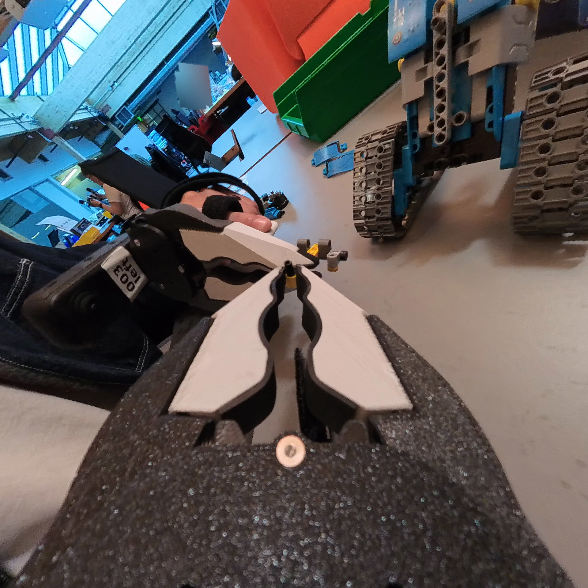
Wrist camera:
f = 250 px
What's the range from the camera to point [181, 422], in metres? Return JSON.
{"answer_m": 0.061}
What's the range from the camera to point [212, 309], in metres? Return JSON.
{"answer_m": 0.224}
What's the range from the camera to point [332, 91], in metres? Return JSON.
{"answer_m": 0.445}
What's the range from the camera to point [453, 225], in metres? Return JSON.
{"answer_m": 0.215}
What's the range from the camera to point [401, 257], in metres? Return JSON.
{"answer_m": 0.228}
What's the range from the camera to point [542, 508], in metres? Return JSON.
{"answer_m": 0.106}
